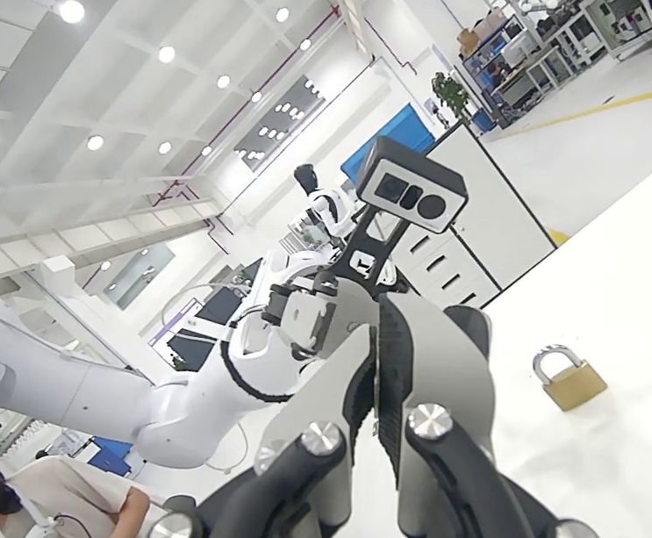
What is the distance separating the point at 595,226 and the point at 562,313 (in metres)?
0.180

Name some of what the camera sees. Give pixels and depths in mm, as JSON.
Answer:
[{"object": "padlock", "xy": [570, 382], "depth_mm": 334}]

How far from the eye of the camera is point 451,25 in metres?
5.121

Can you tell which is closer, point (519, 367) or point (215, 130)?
point (519, 367)

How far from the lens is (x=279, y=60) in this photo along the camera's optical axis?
6.131m

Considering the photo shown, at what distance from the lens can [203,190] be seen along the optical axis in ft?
20.839

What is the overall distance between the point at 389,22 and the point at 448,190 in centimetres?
657.1

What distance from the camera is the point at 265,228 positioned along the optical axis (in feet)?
19.604

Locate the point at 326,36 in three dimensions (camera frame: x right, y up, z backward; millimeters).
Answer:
(46, 3193, -6091)

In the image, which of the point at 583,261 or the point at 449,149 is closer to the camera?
the point at 583,261

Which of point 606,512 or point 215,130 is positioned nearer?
point 606,512

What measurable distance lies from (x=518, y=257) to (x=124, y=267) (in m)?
5.451

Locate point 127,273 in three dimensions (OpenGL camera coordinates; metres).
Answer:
(-2.687, -0.044, -5.904)

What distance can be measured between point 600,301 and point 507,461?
20.6 centimetres

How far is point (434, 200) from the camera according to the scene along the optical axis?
0.832 ft

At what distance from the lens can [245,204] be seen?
6.048 m

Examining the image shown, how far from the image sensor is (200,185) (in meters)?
6.357

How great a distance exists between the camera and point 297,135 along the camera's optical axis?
605.4 cm
